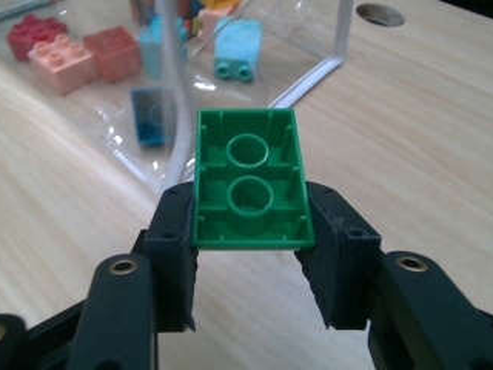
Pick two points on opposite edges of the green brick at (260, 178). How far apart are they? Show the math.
Actual span ≈ 3.1 cm
Opposite edges: (194, 178), (304, 178)
Apparent span = 304 - 194 = 110 px
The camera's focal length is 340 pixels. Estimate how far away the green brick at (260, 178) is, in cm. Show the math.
Depth = focal length * actual span / apparent span = 340 * 3.1 / 110 = 9.6 cm
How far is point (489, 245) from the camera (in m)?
0.183
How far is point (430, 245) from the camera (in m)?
0.181
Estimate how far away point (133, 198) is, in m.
0.186
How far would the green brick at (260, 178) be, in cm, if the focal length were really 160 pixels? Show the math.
Depth = focal length * actual span / apparent span = 160 * 3.1 / 110 = 4.5 cm
